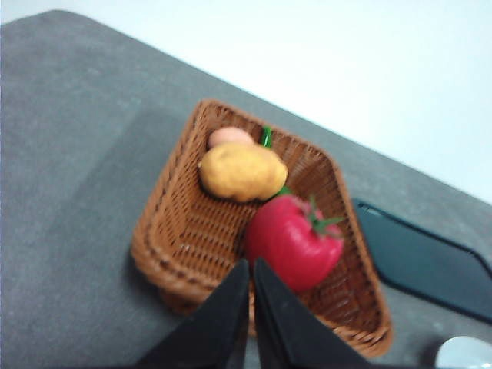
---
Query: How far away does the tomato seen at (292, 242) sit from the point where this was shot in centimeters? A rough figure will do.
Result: 27 centimeters
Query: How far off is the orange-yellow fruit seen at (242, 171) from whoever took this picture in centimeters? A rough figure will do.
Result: 34 centimeters
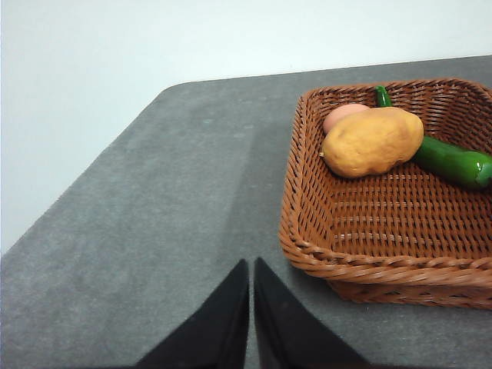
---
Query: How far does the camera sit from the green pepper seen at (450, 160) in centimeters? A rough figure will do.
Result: 31 centimeters
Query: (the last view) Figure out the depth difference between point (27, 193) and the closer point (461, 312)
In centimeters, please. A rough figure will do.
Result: 66 centimeters
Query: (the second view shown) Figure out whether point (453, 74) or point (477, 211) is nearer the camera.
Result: Point (477, 211)
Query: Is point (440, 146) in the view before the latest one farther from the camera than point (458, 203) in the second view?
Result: Yes
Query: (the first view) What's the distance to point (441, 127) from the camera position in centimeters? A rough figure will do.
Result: 79 centimeters
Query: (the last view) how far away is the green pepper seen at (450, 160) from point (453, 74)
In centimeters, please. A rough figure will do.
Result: 36 centimeters
